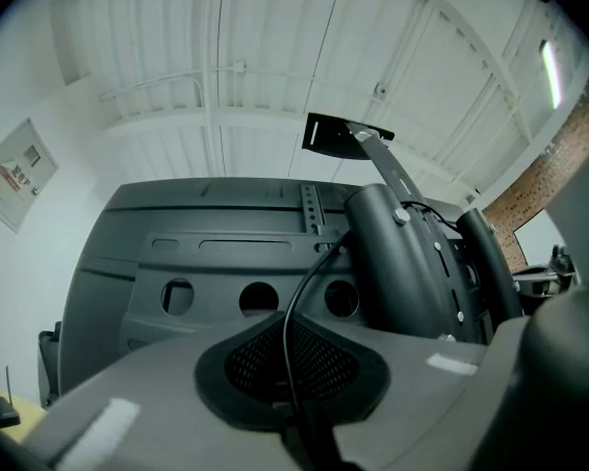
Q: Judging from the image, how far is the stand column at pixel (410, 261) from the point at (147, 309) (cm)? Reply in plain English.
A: The vector from the stand column at pixel (410, 261) to the point at (147, 309) has a length of 19.7 centimeters.
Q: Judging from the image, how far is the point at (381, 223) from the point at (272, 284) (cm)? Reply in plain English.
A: The vector from the point at (381, 223) to the point at (272, 284) has a length of 9.9 centimeters.
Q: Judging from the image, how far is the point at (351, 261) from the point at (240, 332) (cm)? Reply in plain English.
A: The vector from the point at (351, 261) to the point at (240, 332) has a length of 10.6 centimeters.
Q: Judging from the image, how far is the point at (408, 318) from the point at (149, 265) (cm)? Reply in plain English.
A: The vector from the point at (408, 318) to the point at (149, 265) has a length of 20.1 centimeters.
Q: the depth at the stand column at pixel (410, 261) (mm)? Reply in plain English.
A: From the lens, the stand column at pixel (410, 261) is about 92 millimeters away.
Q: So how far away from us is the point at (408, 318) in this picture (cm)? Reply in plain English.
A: From the viewpoint of this photo, the point at (408, 318) is 7.8 centimeters away.
